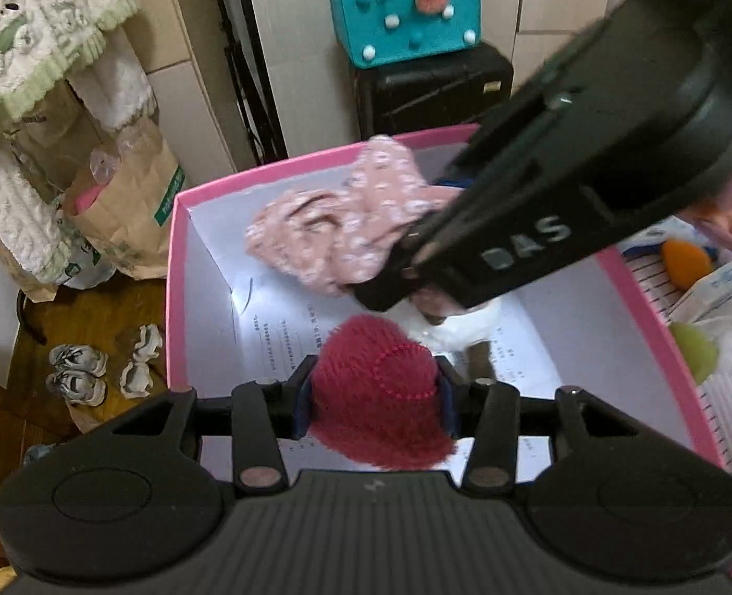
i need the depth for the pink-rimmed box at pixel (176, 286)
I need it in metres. around 0.164 m
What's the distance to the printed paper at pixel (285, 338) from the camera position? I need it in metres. around 0.259 m
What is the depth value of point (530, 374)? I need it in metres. around 0.235 m
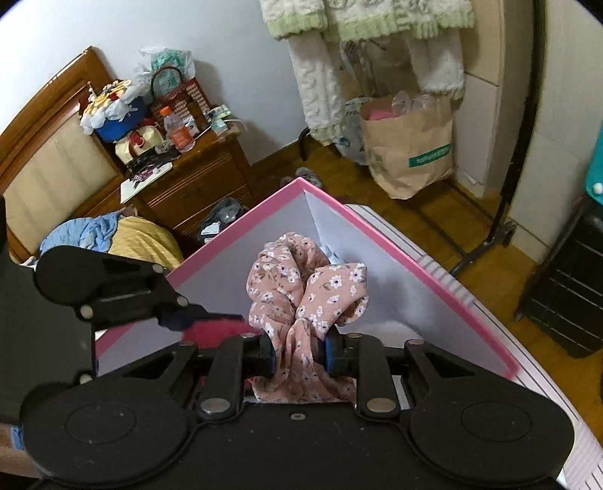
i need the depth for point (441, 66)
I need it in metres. around 0.651 m
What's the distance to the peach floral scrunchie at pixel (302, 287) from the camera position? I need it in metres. around 0.129 m
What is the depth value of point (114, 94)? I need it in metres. around 0.667 m
